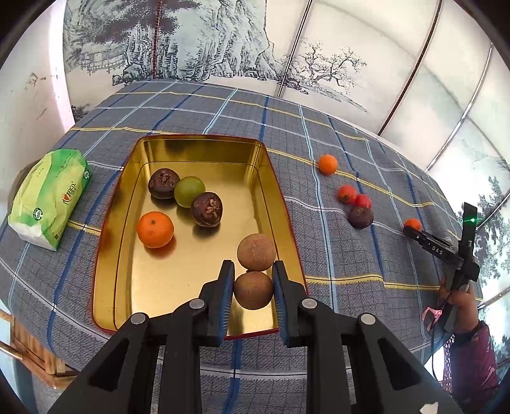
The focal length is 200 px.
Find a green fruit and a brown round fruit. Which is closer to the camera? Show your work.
Green fruit: at (190, 186), depth ≈ 20.6 cm
Brown round fruit: at (252, 286), depth ≈ 9.9 cm
Compare the depths: 9.9 < 20.6
Closer: brown round fruit
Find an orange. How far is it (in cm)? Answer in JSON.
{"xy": [155, 227], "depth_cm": 17.1}
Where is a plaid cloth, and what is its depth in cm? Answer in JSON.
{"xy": [370, 269], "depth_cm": 21.4}
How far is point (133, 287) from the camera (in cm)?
16.0
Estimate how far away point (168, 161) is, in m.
0.256
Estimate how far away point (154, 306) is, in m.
0.156
